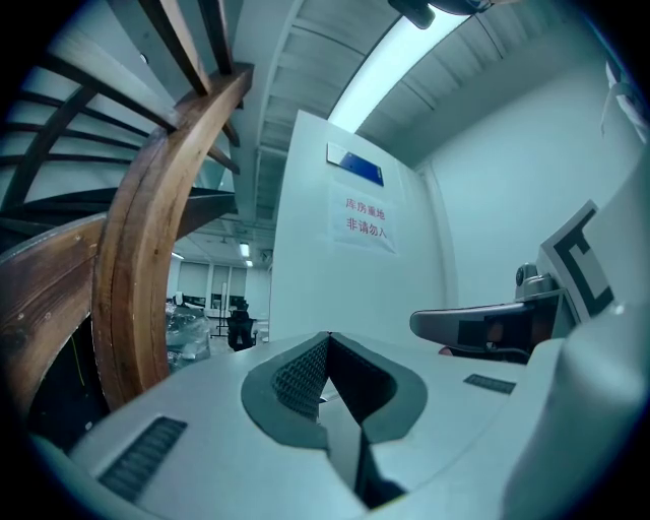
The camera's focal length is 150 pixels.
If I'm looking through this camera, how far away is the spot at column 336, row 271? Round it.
42 cm from the camera.

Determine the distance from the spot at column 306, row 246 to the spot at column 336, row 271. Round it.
Close to 11 cm.

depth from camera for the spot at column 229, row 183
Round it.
Around 250 cm.

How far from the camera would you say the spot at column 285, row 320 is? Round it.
Somewhere near 34 cm.

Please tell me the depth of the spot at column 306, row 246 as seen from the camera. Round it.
40 cm.

